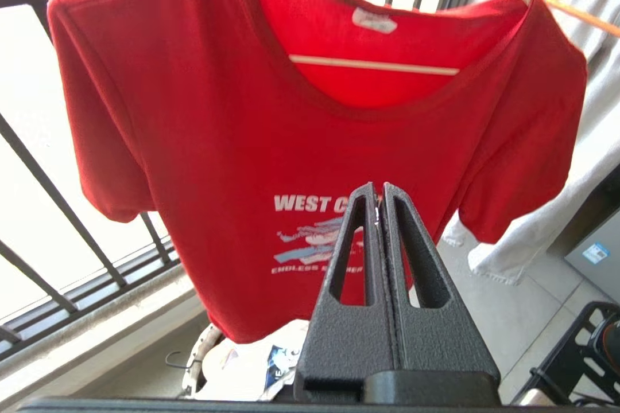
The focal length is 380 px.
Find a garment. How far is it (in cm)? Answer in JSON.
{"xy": [233, 138], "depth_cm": 31.6}
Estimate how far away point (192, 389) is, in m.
0.802
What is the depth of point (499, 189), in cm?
41.0
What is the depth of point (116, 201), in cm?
33.8
